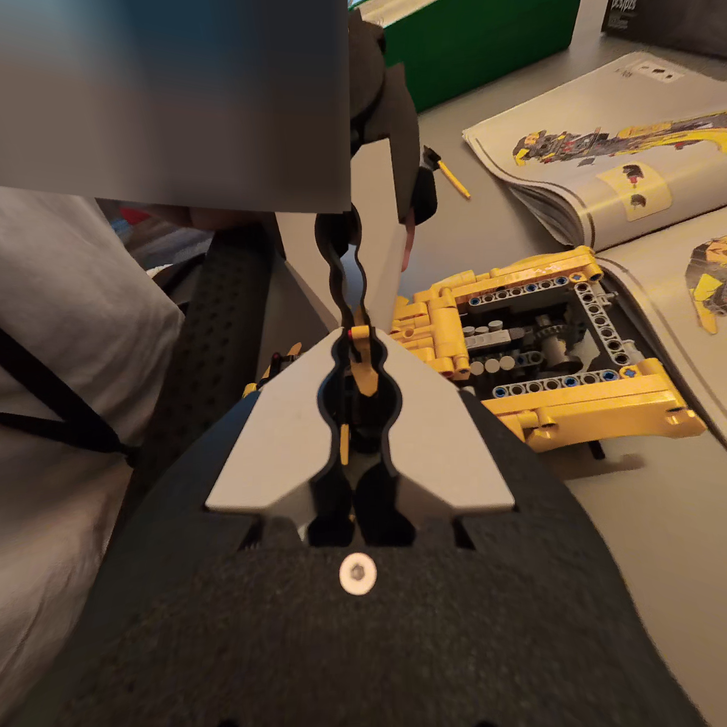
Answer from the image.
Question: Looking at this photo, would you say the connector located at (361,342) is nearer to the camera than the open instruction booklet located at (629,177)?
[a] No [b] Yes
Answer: [b]

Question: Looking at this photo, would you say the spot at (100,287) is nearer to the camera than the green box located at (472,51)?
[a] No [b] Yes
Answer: [b]

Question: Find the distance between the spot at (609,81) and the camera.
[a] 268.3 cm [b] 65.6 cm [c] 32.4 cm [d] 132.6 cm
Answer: [c]

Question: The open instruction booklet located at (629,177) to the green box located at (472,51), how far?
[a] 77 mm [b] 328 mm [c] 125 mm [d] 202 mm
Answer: [b]

